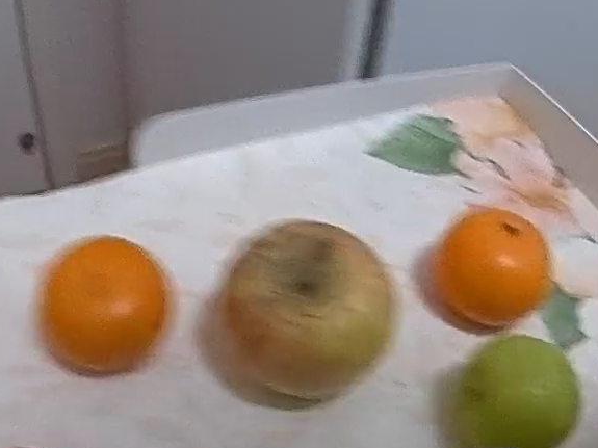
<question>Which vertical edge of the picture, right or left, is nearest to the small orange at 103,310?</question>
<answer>left</answer>
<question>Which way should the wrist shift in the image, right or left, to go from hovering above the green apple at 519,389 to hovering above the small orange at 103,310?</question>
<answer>left</answer>
